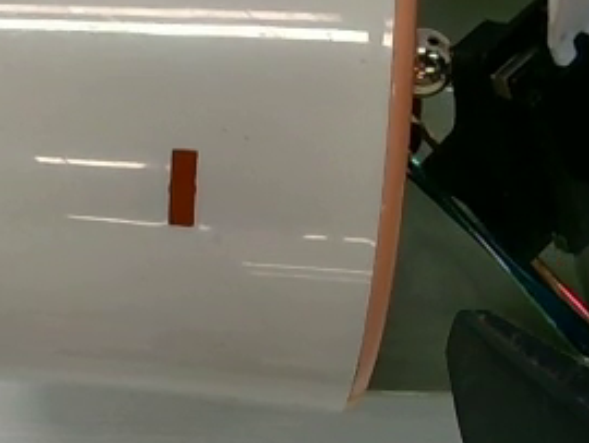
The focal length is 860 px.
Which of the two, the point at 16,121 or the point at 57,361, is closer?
the point at 16,121

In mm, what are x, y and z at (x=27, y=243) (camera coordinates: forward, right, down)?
(233, -75, 6)

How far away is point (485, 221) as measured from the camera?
0.345 meters

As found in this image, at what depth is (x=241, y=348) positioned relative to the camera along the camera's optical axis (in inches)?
9.89

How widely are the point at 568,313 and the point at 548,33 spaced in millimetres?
187

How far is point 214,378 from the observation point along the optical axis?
0.261 meters

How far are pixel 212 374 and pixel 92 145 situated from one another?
0.259 feet

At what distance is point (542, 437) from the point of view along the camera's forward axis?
111 millimetres

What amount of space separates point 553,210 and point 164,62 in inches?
6.69

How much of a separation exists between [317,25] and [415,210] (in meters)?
0.256

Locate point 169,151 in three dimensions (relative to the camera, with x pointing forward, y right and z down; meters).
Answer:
(0.235, -0.035, -0.019)

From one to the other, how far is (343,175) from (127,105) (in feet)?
0.206

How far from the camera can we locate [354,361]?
10.22 inches

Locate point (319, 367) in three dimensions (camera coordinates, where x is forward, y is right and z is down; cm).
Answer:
(25.8, 0.7, 4.4)

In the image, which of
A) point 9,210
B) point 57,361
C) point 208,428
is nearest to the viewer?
point 9,210

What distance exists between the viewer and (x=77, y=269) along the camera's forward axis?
0.775ft

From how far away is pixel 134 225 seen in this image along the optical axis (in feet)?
0.774

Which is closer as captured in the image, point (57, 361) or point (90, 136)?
point (90, 136)

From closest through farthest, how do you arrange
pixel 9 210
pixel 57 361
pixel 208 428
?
1. pixel 9 210
2. pixel 57 361
3. pixel 208 428

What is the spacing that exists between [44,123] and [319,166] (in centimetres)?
7.7

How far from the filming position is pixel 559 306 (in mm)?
434

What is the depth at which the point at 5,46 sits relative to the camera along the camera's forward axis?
23.4 cm

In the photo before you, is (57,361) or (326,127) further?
(57,361)
